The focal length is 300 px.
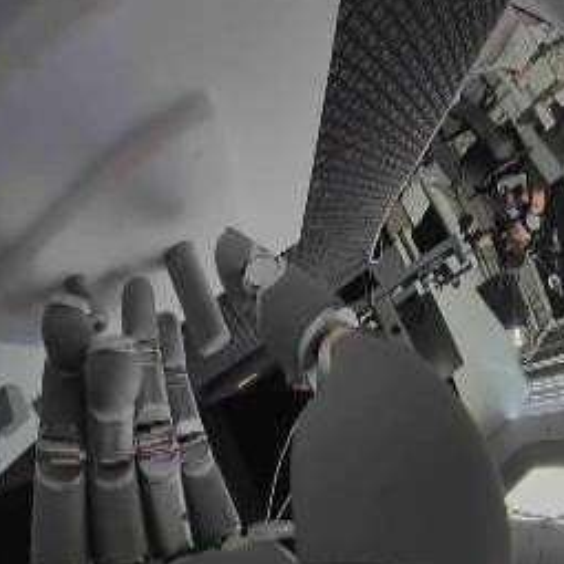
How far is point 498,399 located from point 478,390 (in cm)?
30.3

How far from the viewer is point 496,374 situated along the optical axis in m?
3.07

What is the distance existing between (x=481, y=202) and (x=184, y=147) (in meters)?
3.15

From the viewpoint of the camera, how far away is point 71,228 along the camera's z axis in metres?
0.09

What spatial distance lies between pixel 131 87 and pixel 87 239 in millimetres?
50

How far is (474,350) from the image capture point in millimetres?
3152

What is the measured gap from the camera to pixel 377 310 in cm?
116.6

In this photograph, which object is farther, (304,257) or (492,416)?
(492,416)

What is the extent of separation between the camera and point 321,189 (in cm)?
21.8

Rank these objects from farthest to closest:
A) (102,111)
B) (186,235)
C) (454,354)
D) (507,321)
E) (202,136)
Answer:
1. (507,321)
2. (454,354)
3. (186,235)
4. (202,136)
5. (102,111)

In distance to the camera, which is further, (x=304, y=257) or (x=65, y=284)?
(x=304, y=257)

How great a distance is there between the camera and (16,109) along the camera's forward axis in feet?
0.17

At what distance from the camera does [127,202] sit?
0.324 ft

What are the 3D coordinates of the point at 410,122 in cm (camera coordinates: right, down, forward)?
(9.4, -9.7, 20.5)

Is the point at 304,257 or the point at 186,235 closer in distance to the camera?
the point at 186,235

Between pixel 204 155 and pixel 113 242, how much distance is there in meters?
0.04

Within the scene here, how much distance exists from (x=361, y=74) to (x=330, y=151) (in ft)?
0.16

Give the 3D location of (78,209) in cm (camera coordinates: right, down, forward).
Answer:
(-6.6, -2.3, 8.5)

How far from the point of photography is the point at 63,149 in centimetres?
6.9

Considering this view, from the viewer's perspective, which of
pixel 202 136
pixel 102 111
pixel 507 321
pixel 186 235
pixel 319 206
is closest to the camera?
pixel 102 111

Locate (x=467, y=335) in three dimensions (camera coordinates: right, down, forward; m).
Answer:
(2.220, 0.394, 3.178)

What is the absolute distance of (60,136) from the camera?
0.07m

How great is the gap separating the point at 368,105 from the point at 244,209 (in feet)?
0.28
